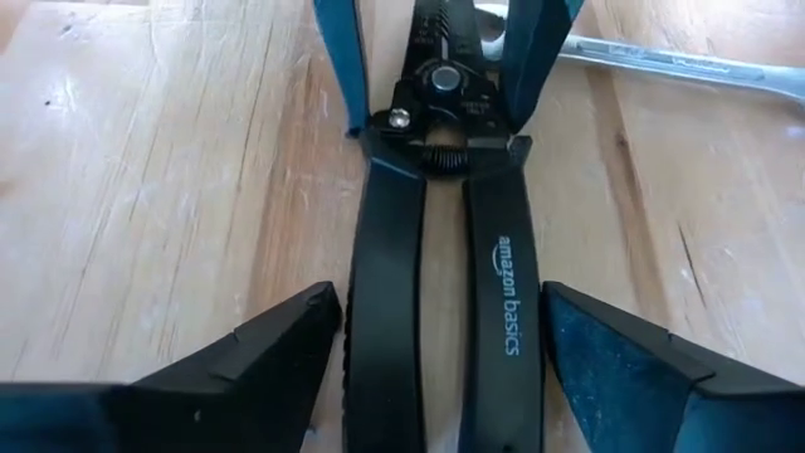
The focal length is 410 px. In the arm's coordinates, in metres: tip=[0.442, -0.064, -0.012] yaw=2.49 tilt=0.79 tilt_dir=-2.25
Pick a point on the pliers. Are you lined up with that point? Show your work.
Pliers: at (501, 302)
Where the gripper would land if it went straight down: (443, 301)
Offset right in the picture ~ 0.012 m
Offset up in the picture ~ -0.004 m
Picture right, in the arm's axes = (cos(yaw), sin(yaw)) = (cos(2.49), sin(2.49)) = (-0.795, 0.606)
Picture up, in the arm's axes = (-sin(yaw), cos(yaw)) = (-0.606, -0.795)
Move = offset right * picture right + offset up * picture up = 0.012 * (-0.795, 0.606) + (-0.004) * (-0.606, -0.795) = (-0.007, 0.010) m
Goal = tip + move = (0.442, -0.064) + (-0.007, 0.010) = (0.435, -0.054) m
Length of the move = sqrt((-0.007)**2 + 0.010**2) = 0.012 m
Lined up (within 0.02 m)? 0.012 < 0.02, so yes
